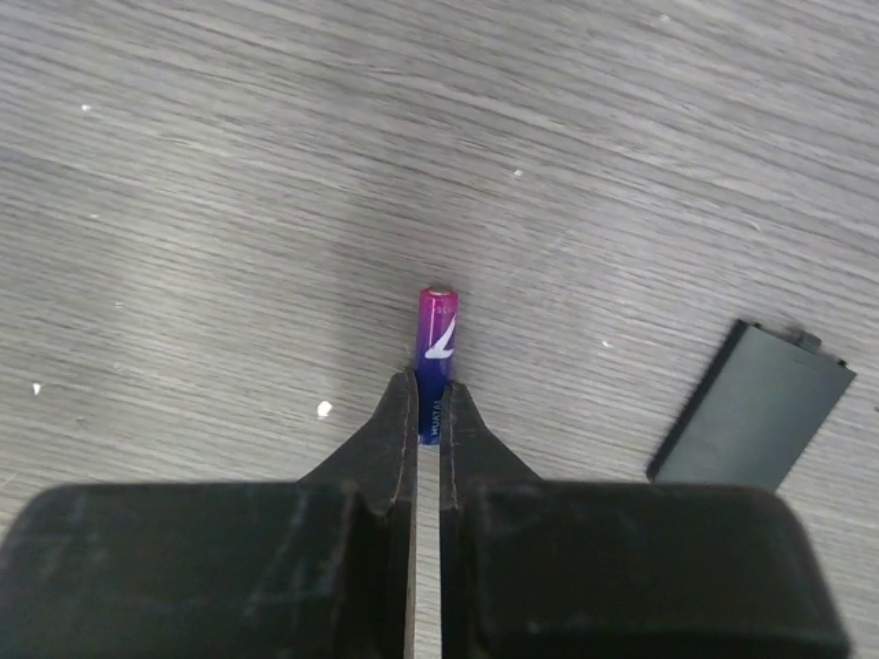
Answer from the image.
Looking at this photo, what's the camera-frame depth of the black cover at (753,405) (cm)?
15.3
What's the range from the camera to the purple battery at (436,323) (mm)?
138
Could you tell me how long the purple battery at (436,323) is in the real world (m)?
0.044
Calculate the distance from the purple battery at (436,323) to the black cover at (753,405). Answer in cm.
9.5
